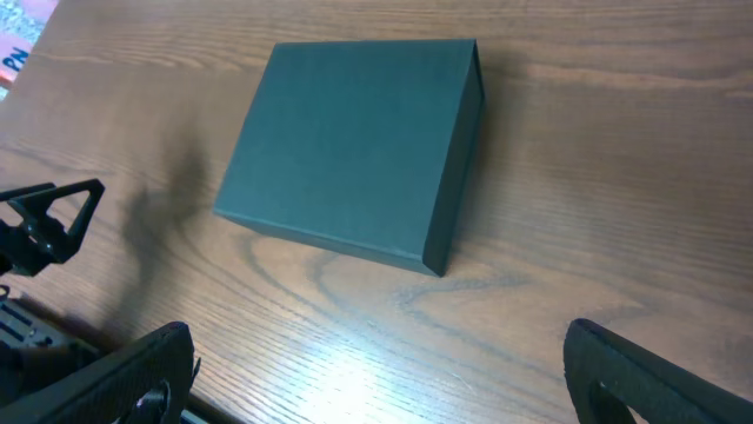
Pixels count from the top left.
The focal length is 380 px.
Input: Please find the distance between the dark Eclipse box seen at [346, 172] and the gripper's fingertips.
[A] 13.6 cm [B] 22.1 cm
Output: B
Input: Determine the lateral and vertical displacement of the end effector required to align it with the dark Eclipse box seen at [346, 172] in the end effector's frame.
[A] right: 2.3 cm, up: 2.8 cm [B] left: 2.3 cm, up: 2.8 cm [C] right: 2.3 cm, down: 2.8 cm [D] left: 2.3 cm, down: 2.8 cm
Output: D
